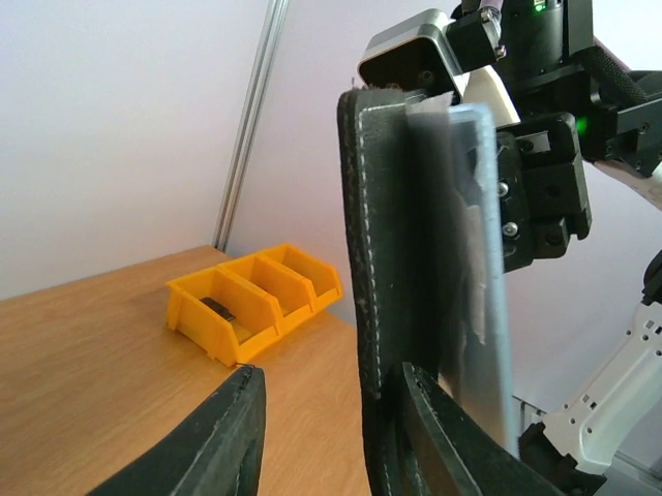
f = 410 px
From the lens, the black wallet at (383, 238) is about 0.095 metres away.
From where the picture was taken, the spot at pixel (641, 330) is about 0.421 metres away.
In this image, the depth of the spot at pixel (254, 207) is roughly 0.982 metres.
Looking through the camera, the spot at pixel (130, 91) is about 0.660 metres away.
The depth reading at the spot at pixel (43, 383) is 0.504 metres.
